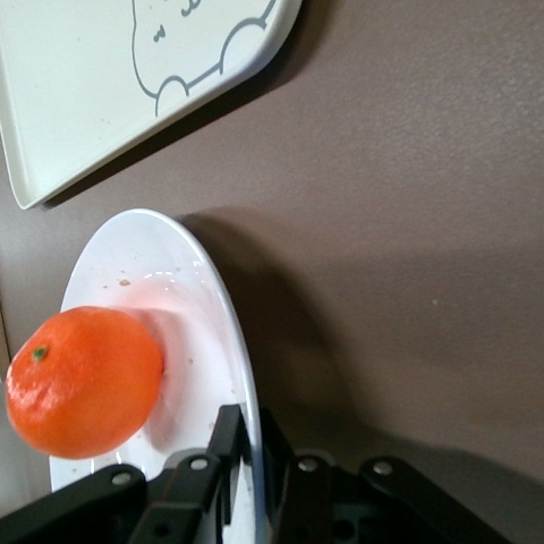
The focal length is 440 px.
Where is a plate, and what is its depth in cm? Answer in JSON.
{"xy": [144, 266], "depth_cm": 21.7}
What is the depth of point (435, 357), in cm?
12.8
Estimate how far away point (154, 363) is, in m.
0.223
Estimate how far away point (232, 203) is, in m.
0.186
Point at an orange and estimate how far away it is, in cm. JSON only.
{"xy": [83, 379], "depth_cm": 18.9}
